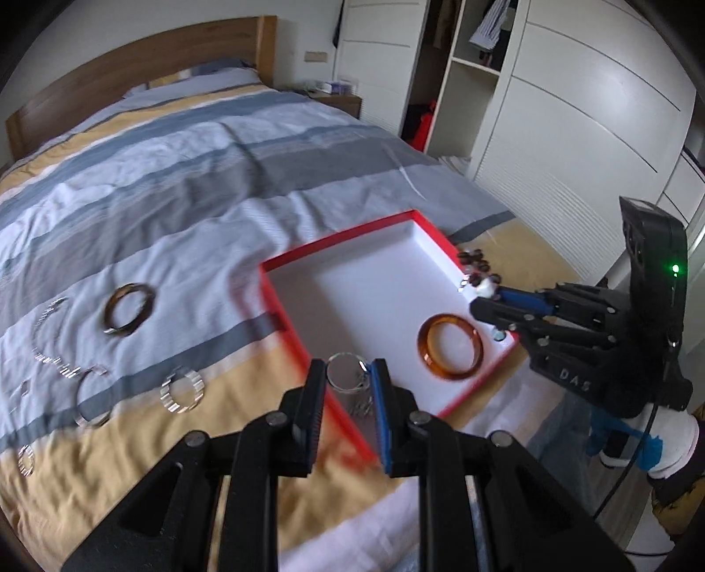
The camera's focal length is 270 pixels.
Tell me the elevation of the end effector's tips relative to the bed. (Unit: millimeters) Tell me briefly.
The tips are 99 mm up.
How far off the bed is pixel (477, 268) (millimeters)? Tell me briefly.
It's 99 mm up.
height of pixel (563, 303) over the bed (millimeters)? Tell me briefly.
It's 113 mm up.
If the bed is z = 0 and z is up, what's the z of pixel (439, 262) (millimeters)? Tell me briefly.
Its height is 0 mm.
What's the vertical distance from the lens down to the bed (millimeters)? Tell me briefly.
The camera is at 224 mm.
